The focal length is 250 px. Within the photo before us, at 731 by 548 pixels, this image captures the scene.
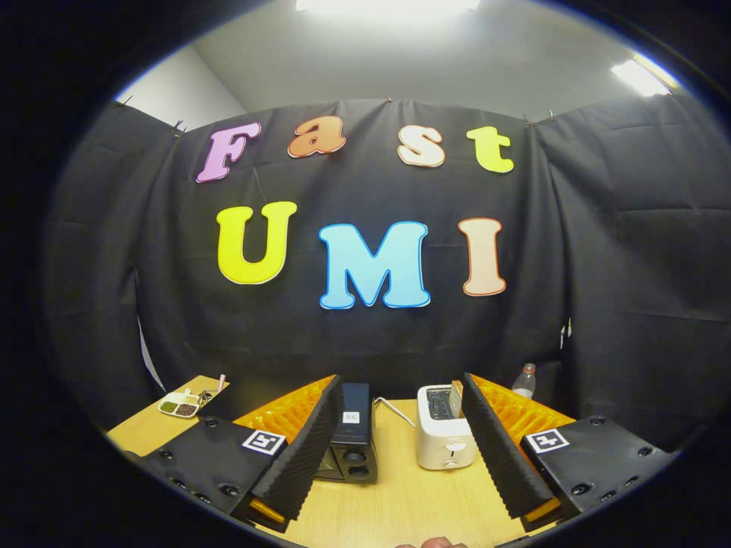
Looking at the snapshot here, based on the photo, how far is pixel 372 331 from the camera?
698mm

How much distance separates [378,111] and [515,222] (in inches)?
27.82

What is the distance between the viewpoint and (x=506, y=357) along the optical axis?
69.4cm

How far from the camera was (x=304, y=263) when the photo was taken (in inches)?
28.08

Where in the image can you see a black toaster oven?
[353,438]

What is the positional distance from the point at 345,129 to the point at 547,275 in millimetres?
918

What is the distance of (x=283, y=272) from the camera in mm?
714

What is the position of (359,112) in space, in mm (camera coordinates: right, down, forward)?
(-61, -711, 742)

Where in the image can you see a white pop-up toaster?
(445, 441)

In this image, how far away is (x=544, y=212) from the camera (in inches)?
25.43

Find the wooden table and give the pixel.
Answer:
(400, 506)

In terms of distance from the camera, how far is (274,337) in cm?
70.4

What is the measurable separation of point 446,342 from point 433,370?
0.111 meters

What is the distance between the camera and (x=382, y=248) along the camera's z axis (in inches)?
27.82

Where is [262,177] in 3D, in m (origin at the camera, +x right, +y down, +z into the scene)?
(-0.373, -0.377, 0.736)

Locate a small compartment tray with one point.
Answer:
(180,405)

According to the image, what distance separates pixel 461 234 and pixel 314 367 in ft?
2.160

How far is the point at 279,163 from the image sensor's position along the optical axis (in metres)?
0.737

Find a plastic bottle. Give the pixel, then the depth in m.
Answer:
(525, 380), 0.405 m
